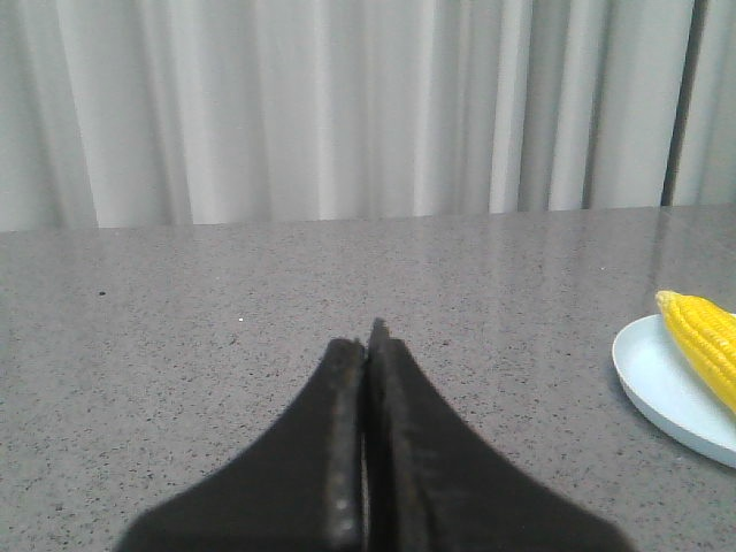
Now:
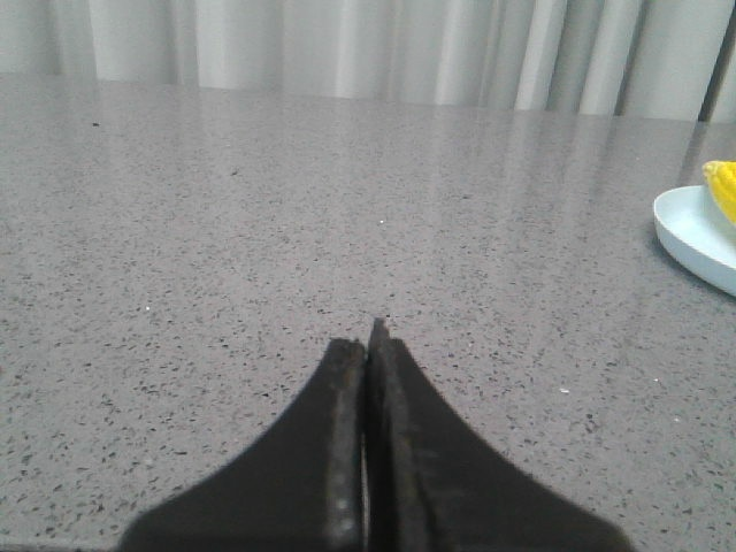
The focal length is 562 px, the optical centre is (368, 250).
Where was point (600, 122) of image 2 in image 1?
[570, 219]
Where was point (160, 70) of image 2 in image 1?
[156, 214]
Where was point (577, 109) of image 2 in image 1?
[547, 206]
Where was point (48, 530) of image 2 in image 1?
out of view
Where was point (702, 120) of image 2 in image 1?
[664, 204]
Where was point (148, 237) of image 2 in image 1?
[160, 441]
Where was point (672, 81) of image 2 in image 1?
[631, 173]
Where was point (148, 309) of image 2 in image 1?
hidden
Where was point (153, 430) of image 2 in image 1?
out of view
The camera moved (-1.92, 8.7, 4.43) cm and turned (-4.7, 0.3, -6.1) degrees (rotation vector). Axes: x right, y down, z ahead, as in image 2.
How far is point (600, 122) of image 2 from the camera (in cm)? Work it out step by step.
Same point in image 1: (570, 219)
Lens distortion: small
Corrected for the turn = (570, 219) rotated by (4.7, -0.3, 6.1) degrees = (573, 194)
Shift in y = 194 − 122 = 72 px
Pixels from centre = 194 − 250 = -56 px
Depth = (focal length × move down − pixels from centre × move ahead) ÷ shift = (562 × 8.7 − (-56) × 4.43) ÷ 72 = (4889.4 − (-248.08)) ÷ 72 = 5137.48 ÷ 72 = 71.4 cm
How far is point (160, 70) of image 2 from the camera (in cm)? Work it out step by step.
Same point in image 1: (156, 214)
Lens distortion: small
Corrected for the turn = (156, 214) rotated by (4.7, -0.3, 6.1) degrees = (158, 144)
Shift in y = 144 − 70 = 74 px
Pixels from centre = 144 − 250 = -106 px
Depth = (focal length × move down − pixels from centre × move ahead) ÷ shift = (562 × 8.7 − (-106) × 4.43) ÷ 74 = (4889.4 − (-469.58)) ÷ 74 = 5358.98 ÷ 74 = 72.4 cm
